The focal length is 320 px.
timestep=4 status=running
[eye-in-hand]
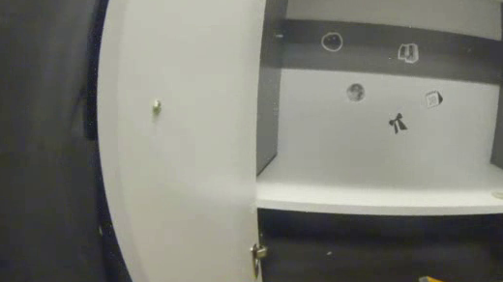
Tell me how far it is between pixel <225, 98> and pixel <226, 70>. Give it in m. roughly 0.029 m
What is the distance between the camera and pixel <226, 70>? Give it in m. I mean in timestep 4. roughly 0.288 m
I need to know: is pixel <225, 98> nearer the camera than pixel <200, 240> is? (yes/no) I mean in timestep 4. no
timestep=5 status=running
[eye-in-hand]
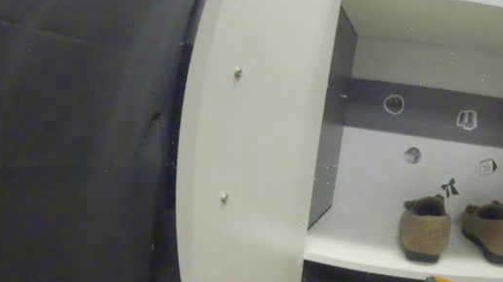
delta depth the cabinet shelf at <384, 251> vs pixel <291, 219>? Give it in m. roughly 0.065 m
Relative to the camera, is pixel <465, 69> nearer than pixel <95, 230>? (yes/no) yes
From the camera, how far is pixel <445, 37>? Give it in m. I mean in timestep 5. roughly 0.496 m
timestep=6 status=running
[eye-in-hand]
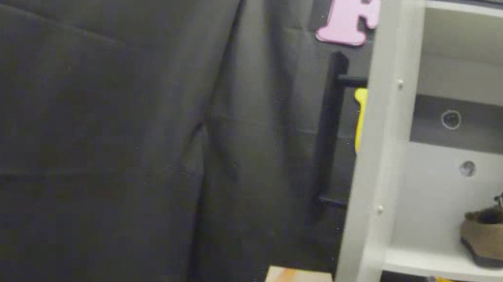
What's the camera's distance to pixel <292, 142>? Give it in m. roughly 1.063 m
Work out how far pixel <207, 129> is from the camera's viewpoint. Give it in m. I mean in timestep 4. roughly 0.261 m
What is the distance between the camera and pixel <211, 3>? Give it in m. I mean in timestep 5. roughly 0.197 m
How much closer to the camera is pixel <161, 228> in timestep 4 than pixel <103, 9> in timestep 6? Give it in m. 0.569 m
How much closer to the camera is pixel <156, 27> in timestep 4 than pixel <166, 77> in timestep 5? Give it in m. 0.955 m
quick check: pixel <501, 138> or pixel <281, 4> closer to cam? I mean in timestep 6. pixel <501, 138>
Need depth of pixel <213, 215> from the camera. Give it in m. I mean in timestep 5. roughly 0.231 m
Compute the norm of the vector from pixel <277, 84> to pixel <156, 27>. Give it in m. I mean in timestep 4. roughly 0.436 m
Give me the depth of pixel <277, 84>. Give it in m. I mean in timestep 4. roughly 0.588 m
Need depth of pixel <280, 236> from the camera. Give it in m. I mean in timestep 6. roughly 1.063 m
